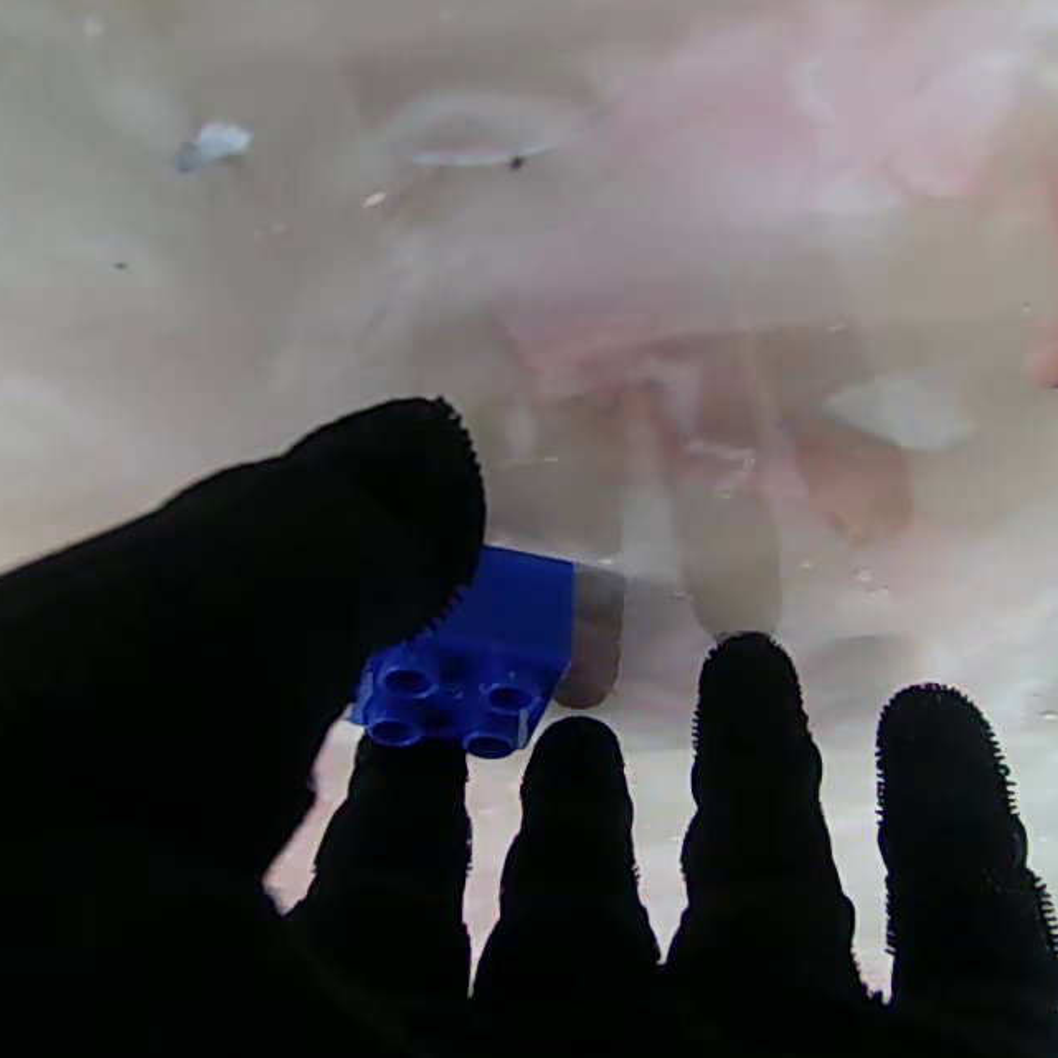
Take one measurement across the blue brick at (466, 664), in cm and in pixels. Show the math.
Physical span ≈ 3.5 cm
Endpoints: (450, 741), (491, 545)
Span in the image = √((491 − 450)² + (741 − 545)²) = 200 px
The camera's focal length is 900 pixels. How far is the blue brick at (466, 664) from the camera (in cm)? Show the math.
Depth = focal length × physical span / span in the image = 900 × 3.5 / 200 = 15.8 cm
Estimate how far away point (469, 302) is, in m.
0.119
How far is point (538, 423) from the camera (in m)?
0.135
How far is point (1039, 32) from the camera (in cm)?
9.5
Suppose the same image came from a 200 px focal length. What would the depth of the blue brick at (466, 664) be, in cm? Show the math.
Depth = focal length × physical span / span in the image = 200 × 3.5 / 200 = 3.5 cm
